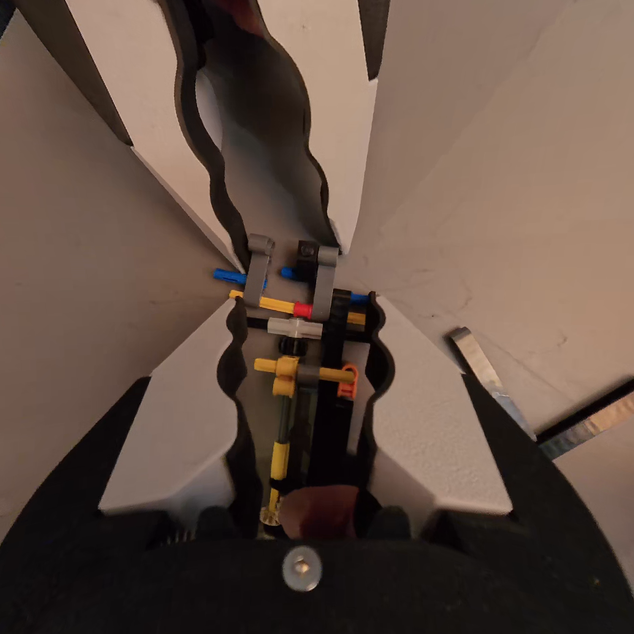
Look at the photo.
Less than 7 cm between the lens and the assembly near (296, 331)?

no

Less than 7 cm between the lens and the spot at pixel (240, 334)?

no

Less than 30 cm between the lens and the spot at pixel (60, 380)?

yes

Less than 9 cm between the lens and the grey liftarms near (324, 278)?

no

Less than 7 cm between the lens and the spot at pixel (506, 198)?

no

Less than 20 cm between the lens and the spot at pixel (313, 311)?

yes

